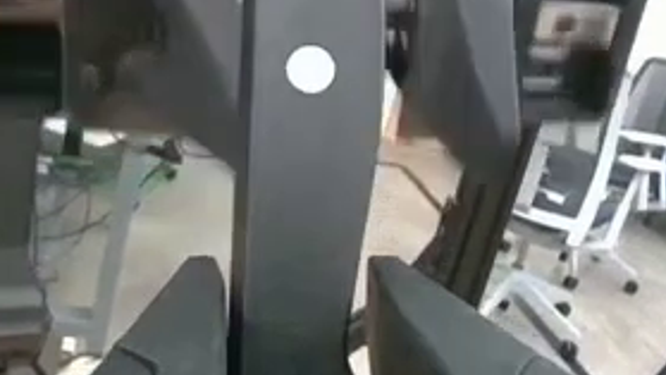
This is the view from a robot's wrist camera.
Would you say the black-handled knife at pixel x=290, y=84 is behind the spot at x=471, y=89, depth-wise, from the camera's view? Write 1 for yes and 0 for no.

0

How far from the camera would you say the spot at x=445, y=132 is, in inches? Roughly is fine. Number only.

6

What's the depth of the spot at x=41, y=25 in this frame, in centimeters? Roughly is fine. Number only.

18

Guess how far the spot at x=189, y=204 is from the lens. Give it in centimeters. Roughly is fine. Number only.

361

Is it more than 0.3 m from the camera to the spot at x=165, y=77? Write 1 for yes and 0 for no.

0

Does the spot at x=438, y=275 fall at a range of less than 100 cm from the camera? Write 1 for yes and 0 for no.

1

